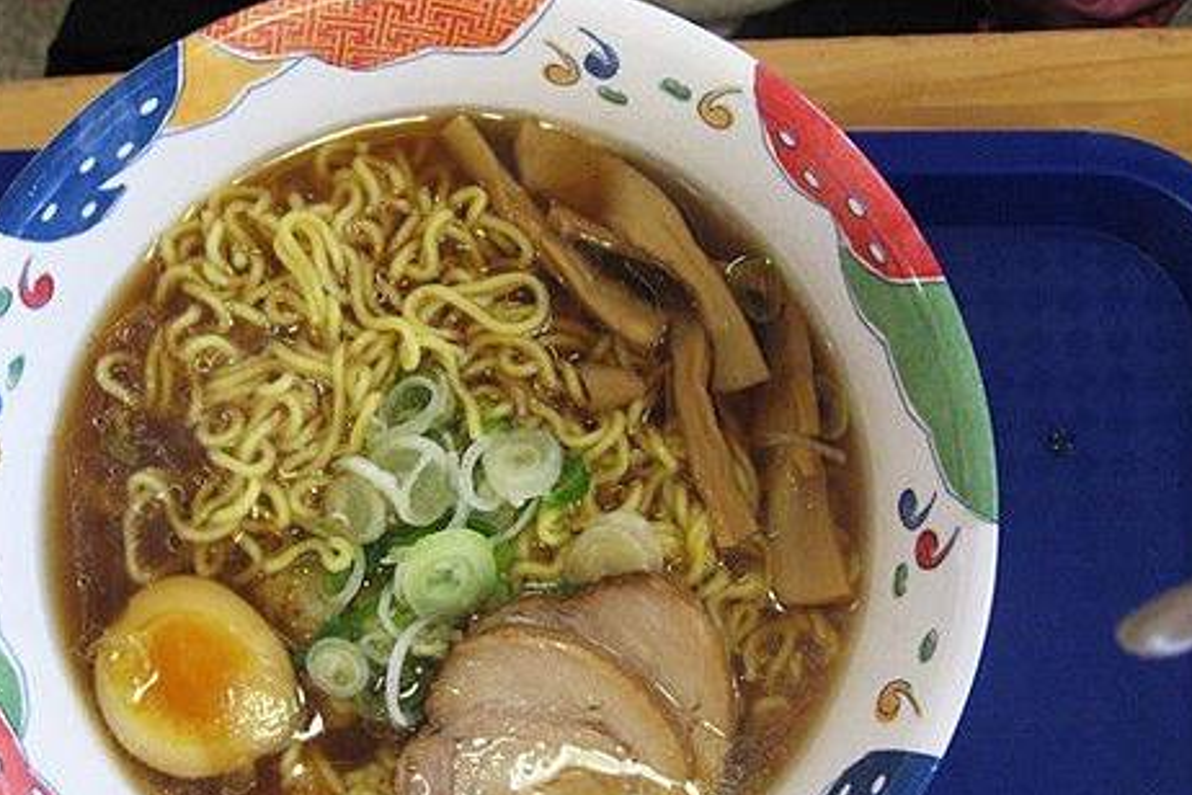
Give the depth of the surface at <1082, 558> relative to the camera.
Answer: 0.653 metres.
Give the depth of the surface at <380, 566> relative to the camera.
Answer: 0.630 metres.
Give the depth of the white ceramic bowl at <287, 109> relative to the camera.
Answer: 0.615 metres.
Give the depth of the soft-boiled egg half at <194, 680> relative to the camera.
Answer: 0.613 metres.
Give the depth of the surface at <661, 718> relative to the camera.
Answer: 0.608 metres.
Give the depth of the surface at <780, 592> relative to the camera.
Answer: 0.622 metres.
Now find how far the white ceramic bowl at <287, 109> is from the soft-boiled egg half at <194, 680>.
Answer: 0.135 metres.
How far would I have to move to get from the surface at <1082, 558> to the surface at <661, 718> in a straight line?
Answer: 0.121 metres.
